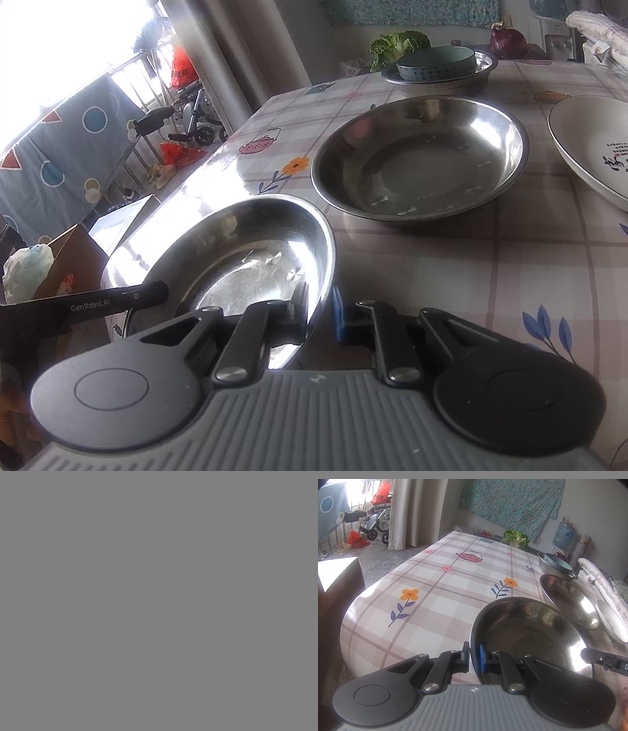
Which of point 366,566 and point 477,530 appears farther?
point 477,530

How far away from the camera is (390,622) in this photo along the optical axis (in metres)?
0.18

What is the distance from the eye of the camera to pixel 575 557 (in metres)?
1.68

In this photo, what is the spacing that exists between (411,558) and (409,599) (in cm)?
16.0

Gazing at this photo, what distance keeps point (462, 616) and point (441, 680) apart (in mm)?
160

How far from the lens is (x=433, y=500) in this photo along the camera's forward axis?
125.8 centimetres

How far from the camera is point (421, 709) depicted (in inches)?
1.71

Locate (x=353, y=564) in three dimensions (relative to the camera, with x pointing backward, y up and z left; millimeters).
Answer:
(-411, 189, 489)

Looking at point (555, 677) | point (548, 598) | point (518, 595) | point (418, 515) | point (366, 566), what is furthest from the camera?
point (418, 515)

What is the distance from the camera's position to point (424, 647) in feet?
0.55

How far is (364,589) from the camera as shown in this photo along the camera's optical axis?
52.5 centimetres

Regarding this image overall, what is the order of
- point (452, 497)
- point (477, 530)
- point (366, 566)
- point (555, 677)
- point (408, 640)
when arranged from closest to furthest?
1. point (555, 677)
2. point (408, 640)
3. point (366, 566)
4. point (452, 497)
5. point (477, 530)

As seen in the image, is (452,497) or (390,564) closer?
(390,564)

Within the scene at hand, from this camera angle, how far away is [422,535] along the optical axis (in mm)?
1573

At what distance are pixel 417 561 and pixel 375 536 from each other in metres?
1.99

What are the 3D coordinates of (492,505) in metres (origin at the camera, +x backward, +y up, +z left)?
(-1.643, 1.491, -0.258)

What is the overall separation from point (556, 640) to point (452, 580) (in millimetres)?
222

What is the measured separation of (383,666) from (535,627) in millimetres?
216

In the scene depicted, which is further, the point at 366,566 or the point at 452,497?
the point at 452,497

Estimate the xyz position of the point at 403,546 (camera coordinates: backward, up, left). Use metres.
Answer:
(-1.346, 0.713, 0.782)

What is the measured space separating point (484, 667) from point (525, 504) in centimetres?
222.7

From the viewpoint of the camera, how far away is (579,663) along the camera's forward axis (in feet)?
0.51

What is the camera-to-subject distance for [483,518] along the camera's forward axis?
71.34 inches
